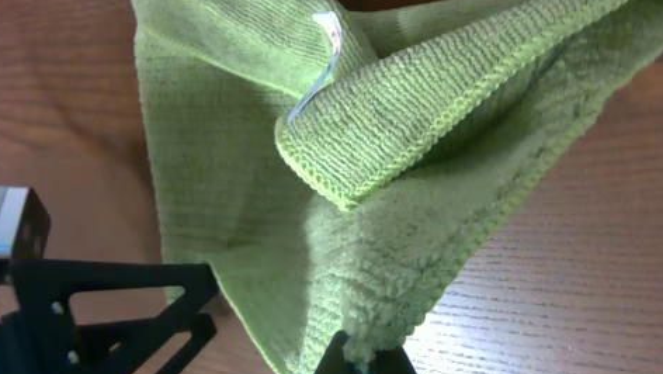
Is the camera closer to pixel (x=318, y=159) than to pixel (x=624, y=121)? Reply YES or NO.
YES
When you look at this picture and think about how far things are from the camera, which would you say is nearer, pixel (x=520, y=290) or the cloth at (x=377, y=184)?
the cloth at (x=377, y=184)
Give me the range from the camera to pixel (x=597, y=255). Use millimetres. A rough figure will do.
184 millimeters
